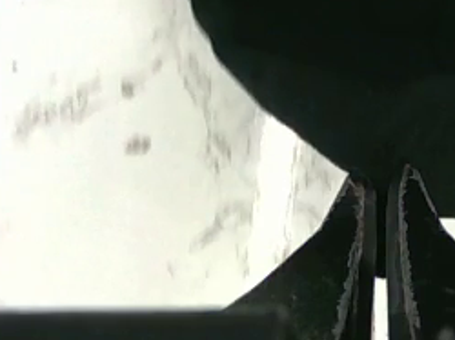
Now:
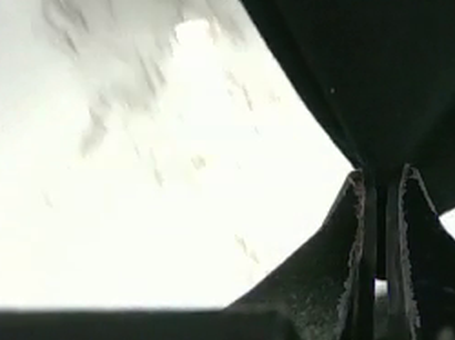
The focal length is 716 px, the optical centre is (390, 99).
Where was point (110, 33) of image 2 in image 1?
[246, 165]
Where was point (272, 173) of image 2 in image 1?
hidden
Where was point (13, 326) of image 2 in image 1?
on the gripper
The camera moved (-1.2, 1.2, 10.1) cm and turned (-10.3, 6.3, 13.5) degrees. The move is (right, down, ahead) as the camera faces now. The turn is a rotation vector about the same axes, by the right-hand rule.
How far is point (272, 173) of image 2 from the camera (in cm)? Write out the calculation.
Same point in image 1: hidden, so can't triangulate
Depth ≈ 27.1 cm
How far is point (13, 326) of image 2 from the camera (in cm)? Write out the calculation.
Same point in image 1: it moves with the camera, so can't triangulate
Depth ≈ 3.4 cm
